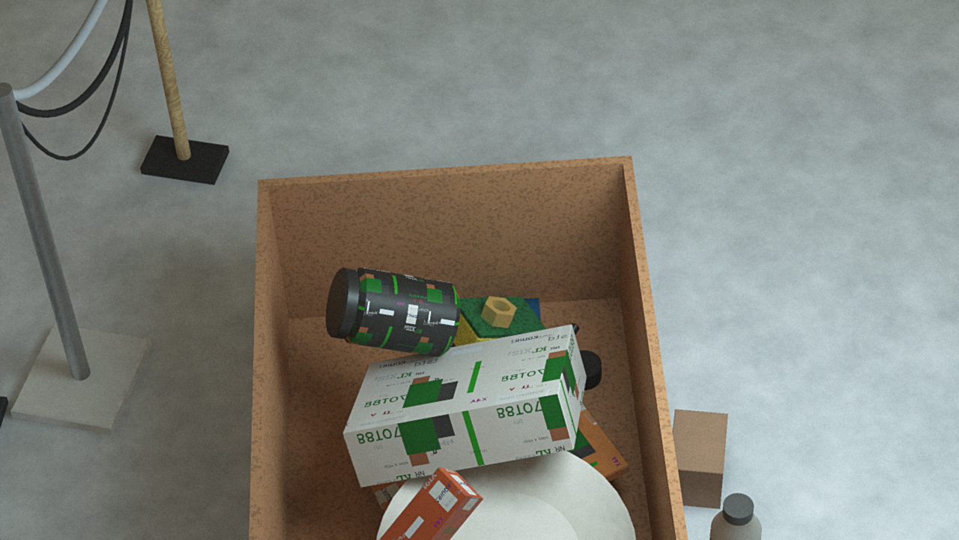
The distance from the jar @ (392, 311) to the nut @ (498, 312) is 0.16 meters.
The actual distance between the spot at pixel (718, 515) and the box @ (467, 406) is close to 0.27 meters.
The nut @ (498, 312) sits 2.21 meters from the camera.
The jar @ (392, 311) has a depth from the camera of 2.09 meters.
